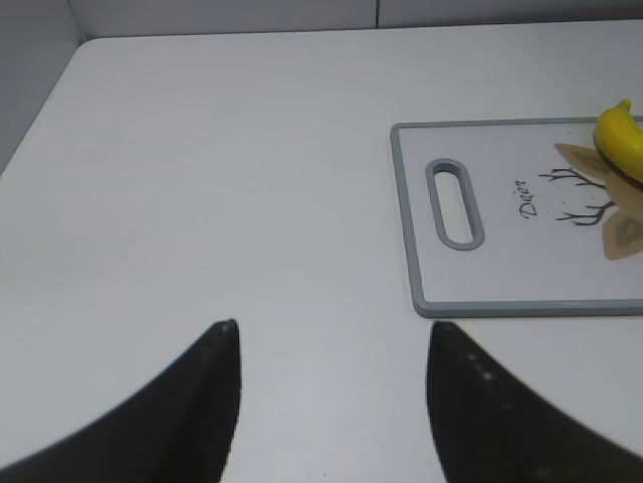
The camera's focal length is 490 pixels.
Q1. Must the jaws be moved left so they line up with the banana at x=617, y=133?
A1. Nope.

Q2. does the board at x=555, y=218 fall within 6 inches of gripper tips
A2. Nope.

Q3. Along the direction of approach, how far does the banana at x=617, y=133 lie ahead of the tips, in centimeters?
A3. 35.5 centimeters in the pointing direction.

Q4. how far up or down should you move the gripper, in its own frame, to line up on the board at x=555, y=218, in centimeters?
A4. Shift 7.1 centimeters down.

